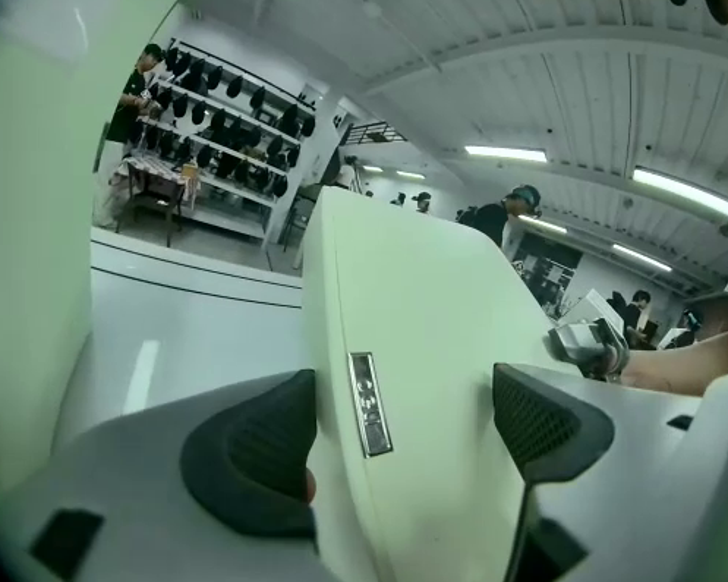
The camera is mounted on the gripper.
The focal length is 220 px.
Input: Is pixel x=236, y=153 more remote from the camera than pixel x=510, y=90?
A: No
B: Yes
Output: B: Yes
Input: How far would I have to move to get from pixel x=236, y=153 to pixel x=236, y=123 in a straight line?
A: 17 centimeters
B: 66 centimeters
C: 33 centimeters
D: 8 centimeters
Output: C: 33 centimeters
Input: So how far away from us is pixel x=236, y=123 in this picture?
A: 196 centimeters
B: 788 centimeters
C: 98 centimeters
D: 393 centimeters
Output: A: 196 centimeters
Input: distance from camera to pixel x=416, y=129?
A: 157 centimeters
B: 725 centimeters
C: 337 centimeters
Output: C: 337 centimeters
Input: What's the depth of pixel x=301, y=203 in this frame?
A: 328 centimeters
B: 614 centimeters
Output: A: 328 centimeters
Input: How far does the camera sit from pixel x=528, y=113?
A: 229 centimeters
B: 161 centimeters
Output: B: 161 centimeters
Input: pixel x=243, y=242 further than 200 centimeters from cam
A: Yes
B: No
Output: A: Yes
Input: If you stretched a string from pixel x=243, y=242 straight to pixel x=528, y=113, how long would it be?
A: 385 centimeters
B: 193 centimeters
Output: A: 385 centimeters
